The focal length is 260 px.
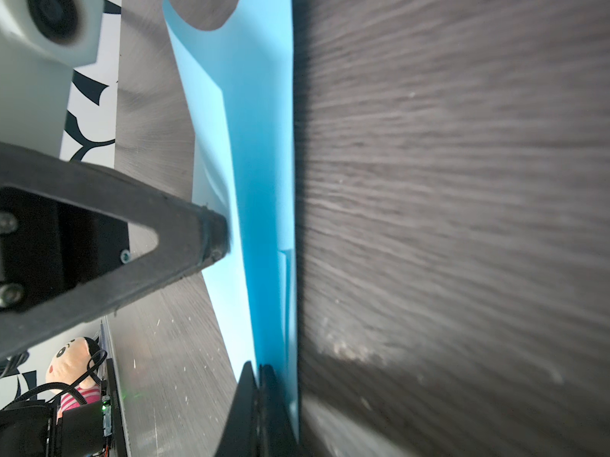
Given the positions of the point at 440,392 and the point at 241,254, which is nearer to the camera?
the point at 440,392

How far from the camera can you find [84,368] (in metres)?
0.462

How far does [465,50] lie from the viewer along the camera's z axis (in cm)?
5.5

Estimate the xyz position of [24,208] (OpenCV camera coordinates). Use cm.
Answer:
(-9.1, -0.6, 7.0)

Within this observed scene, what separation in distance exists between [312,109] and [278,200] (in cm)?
2.9

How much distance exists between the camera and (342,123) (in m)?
0.073

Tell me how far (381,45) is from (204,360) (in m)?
0.154

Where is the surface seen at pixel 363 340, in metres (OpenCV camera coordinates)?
(0.014, 0.027, 0.069)

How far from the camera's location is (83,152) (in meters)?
0.477

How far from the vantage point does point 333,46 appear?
0.075 meters

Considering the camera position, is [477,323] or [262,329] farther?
[262,329]

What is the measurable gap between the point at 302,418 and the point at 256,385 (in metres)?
0.019

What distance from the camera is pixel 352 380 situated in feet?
0.234

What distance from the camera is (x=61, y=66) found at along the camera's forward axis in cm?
9.7

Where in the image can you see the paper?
(259, 198)

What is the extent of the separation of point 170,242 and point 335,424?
69 millimetres

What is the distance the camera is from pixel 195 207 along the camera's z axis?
0.077 m
